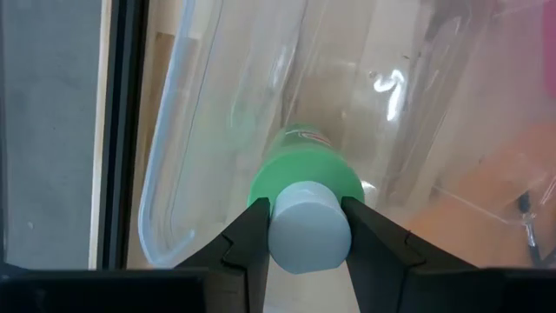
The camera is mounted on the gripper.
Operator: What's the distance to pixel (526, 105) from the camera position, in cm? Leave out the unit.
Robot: 22.2
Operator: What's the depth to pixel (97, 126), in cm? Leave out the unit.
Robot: 26.6
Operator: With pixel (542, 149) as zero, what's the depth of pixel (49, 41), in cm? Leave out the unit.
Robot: 88.1
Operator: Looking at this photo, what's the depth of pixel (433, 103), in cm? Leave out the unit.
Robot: 22.9
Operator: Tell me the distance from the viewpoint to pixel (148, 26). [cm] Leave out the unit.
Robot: 23.7
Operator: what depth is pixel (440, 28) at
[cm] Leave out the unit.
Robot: 21.6
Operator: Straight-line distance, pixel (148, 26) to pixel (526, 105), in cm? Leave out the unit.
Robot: 31.6
